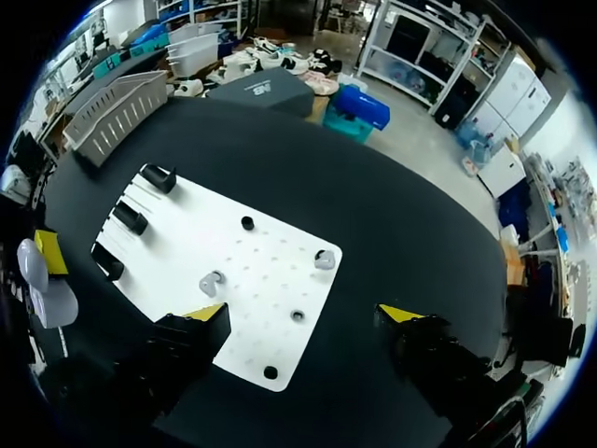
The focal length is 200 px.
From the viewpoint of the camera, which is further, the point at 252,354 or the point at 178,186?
the point at 178,186

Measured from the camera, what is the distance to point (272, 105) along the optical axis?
1.641 feet

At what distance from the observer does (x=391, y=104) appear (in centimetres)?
183.3

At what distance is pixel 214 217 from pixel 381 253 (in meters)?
0.19

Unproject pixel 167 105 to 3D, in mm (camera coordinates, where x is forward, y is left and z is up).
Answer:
(280, 290, 276)

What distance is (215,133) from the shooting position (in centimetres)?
25.1

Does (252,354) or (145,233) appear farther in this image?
(145,233)

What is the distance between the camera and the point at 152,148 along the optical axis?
230 mm

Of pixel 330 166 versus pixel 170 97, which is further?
pixel 170 97

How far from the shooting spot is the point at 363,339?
6.86 inches

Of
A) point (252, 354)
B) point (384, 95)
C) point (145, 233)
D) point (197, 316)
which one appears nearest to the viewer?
point (197, 316)

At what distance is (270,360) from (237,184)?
19.4cm

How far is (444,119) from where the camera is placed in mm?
1805

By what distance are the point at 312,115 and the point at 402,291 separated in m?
0.71

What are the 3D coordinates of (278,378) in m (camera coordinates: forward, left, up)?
(0.145, 0.022, -0.133)

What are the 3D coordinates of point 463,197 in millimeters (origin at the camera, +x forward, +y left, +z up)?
(1407, -1543, 357)

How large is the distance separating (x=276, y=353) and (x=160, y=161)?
292 millimetres

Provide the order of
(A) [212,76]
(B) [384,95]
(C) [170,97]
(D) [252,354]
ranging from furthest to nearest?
(B) [384,95] > (A) [212,76] > (C) [170,97] > (D) [252,354]

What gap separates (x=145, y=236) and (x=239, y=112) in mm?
247

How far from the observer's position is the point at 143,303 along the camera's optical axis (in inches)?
5.82

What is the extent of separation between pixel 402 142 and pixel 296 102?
144.3 centimetres

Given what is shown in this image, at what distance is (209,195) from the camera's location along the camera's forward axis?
203 mm

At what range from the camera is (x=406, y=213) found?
241 mm
